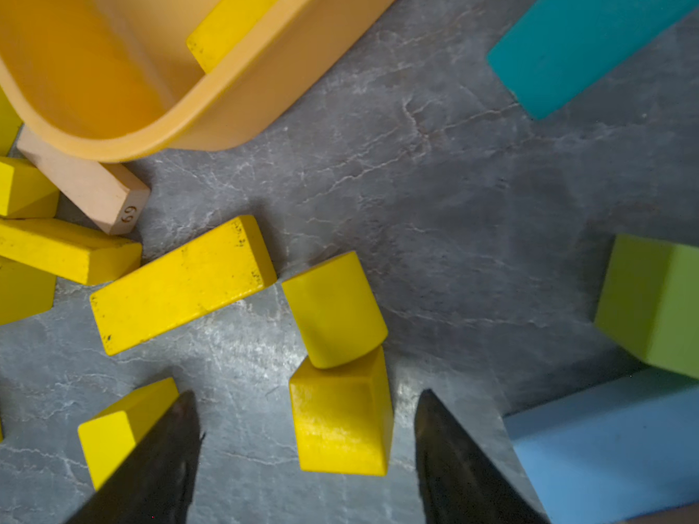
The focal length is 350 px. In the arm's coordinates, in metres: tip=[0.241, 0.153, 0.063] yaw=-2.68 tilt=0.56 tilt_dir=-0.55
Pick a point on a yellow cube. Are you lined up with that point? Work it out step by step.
Yellow cube: at (341, 419)
Where the gripper would land: (326, 378)
Error right in the picture ≈ 0.005 m
Error up in the picture ≈ -0.012 m
Picture right, in the arm's axes = (cos(yaw), sin(yaw)) = (cos(-2.68), sin(-2.68)) = (-0.895, -0.445)
Picture up, in the arm's axes = (-sin(yaw), cos(yaw)) = (0.445, -0.895)
Move = error right × picture right + error up × picture up = 0.005 × (-0.895, -0.445) + (-0.012) × (0.445, -0.895) = (-0.010, 0.009) m
Target = tip + move = (0.241, 0.153) + (-0.010, 0.009) = (0.231, 0.162) m
Distance to move = √((-0.010)² + 0.009²) = 0.013 m
Lined up (within 0.02 m)? 0.013 < 0.02, so yes
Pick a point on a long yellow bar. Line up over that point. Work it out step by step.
Long yellow bar: at (182, 283)
Where the gripper would land: (326, 378)
Error right in the picture ≈ -0.068 m
Error up in the picture ≈ 0.024 m
Picture right, in the arm's axes = (cos(yaw), sin(yaw)) = (cos(-2.68), sin(-2.68)) = (-0.895, -0.445)
Picture up, in the arm's axes = (-sin(yaw), cos(yaw)) = (0.445, -0.895)
Move = error right × picture right + error up × picture up = -0.068 × (-0.895, -0.445) + 0.024 × (0.445, -0.895) = (0.072, 0.009) m
Target = tip + move = (0.241, 0.153) + (0.072, 0.009) = (0.313, 0.162) m
Distance to move = √(0.072² + 0.009²) = 0.073 m
Lined up before the move (within 0.02 m)? 0.073 ≥ 0.02, so no
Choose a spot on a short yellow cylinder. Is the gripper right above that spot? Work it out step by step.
Short yellow cylinder: at (333, 311)
Where the gripper would land: (326, 378)
Error right in the picture ≈ 0.003 m
Error up in the picture ≈ 0.021 m
Picture right, in the arm's axes = (cos(yaw), sin(yaw)) = (cos(-2.68), sin(-2.68)) = (-0.895, -0.445)
Picture up, in the arm's axes = (-sin(yaw), cos(yaw)) = (0.445, -0.895)
Move = error right × picture right + error up × picture up = 0.003 × (-0.895, -0.445) + 0.021 × (0.445, -0.895) = (0.007, -0.020) m
Target = tip + move = (0.241, 0.153) + (0.007, -0.020) = (0.248, 0.133) m
Distance to move = √(0.007² + (-0.020)²) = 0.021 m
Lined up (within 0.02 m)? 0.021 ≥ 0.02, so no
